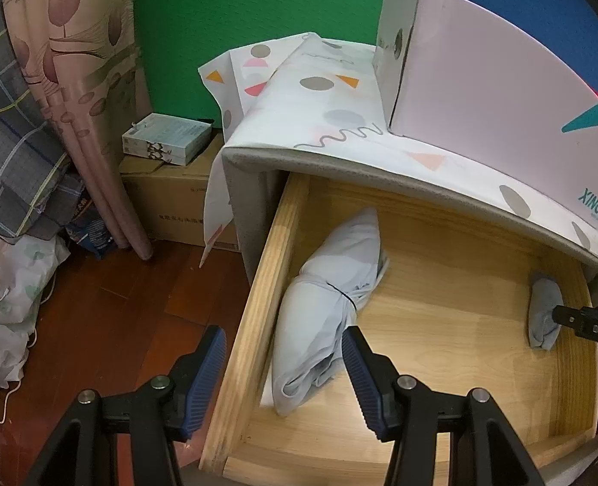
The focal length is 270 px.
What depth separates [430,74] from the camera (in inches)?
4.83

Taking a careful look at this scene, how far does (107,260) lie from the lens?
0.591m

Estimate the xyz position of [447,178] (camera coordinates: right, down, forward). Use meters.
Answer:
(0.092, -0.041, 0.141)

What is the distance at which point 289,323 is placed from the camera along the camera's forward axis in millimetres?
178

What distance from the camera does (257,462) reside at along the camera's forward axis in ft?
0.345

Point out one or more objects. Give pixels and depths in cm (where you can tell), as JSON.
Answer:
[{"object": "wooden drawer", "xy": [253, 324], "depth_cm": 14.9}, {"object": "pink XINCCI shoe box", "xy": [502, 92]}, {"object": "cardboard box", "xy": [176, 195], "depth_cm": 48.6}]

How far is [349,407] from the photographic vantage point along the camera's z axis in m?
0.183

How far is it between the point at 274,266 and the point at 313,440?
5.59 inches

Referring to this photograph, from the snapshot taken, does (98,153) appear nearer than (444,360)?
No

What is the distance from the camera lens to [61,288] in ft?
1.723

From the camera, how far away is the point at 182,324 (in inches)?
20.34

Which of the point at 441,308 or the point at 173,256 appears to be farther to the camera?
the point at 173,256

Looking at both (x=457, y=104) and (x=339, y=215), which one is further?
(x=339, y=215)

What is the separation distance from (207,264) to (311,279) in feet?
1.524

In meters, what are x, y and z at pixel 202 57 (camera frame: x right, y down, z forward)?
(-0.190, -0.388, 0.422)

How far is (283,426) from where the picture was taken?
17.0 centimetres

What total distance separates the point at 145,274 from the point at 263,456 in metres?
0.582

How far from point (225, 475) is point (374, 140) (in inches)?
8.47
